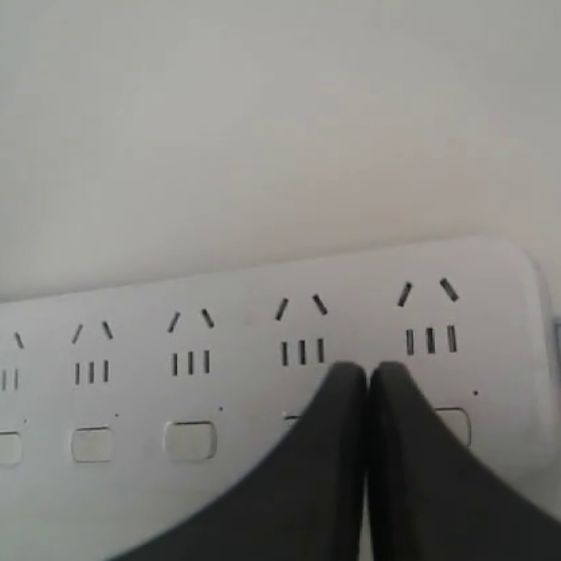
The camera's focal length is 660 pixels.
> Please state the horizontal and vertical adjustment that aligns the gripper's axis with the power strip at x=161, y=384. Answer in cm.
6.7 centimetres to the left / 4.5 centimetres down.
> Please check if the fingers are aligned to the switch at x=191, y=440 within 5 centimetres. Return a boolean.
False
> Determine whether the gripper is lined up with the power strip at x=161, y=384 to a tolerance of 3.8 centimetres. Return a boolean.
False
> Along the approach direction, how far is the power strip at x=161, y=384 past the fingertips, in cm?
About 9.6 centimetres.
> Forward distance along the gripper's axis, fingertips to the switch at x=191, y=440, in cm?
About 8.3 centimetres.
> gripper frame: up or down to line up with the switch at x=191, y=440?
Down.
